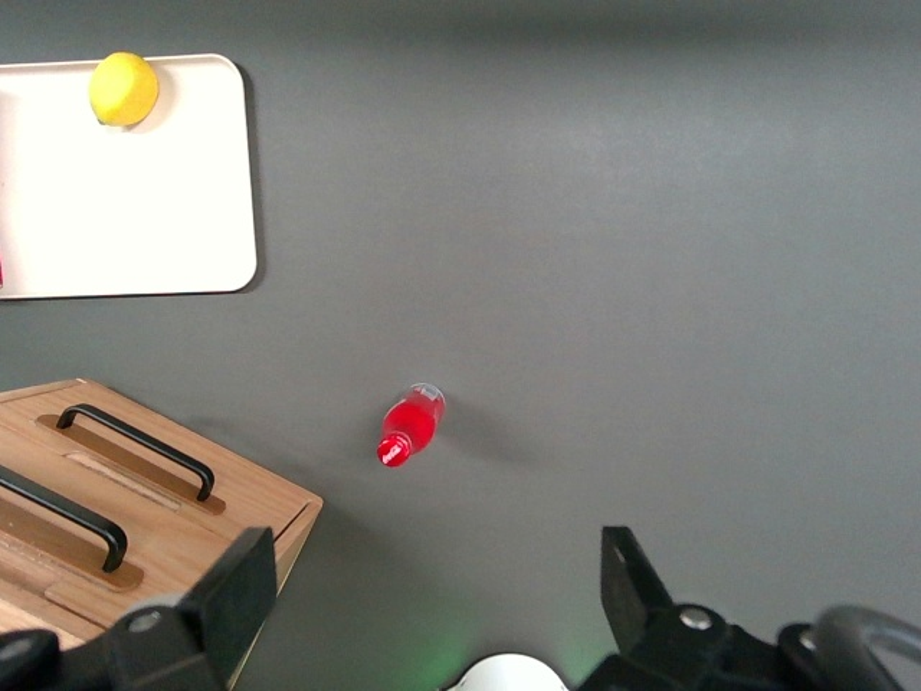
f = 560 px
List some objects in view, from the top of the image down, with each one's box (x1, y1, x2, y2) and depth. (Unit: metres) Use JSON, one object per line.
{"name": "yellow lemon", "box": [89, 52, 158, 127], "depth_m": 0.583}
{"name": "white tray", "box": [0, 55, 256, 299], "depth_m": 0.645}
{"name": "wooden drawer box", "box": [0, 380, 322, 648], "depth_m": 0.372}
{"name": "red bottle", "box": [377, 383, 445, 468], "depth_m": 0.537}

